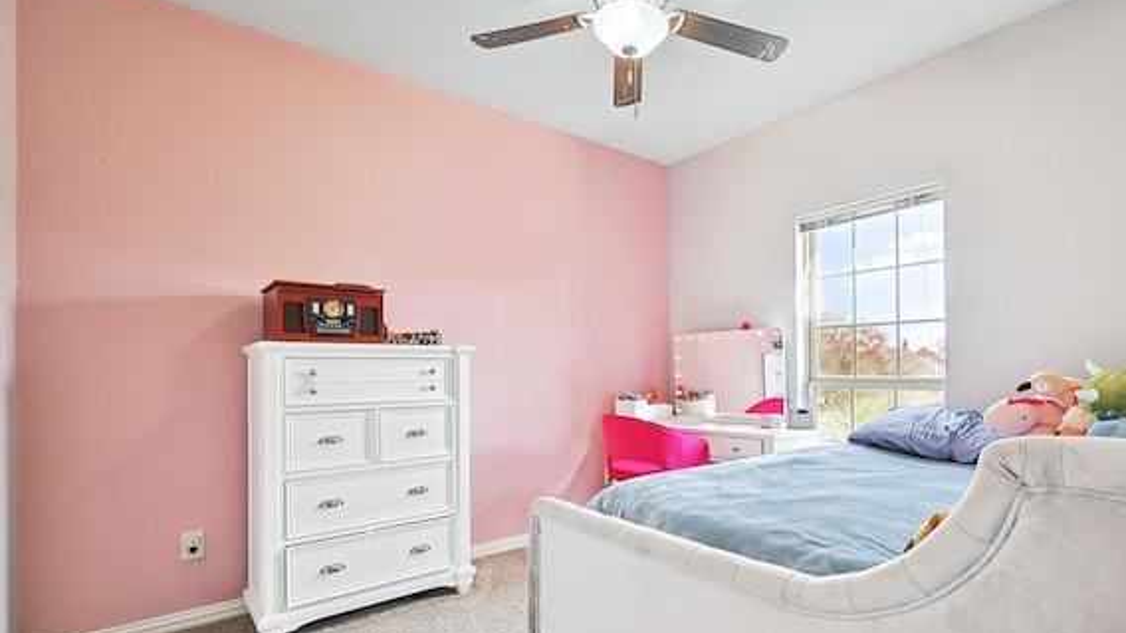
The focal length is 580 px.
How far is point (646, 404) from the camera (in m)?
3.858
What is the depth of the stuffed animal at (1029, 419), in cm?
217.2
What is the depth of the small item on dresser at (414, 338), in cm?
272.1
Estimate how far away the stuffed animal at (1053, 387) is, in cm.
222.1
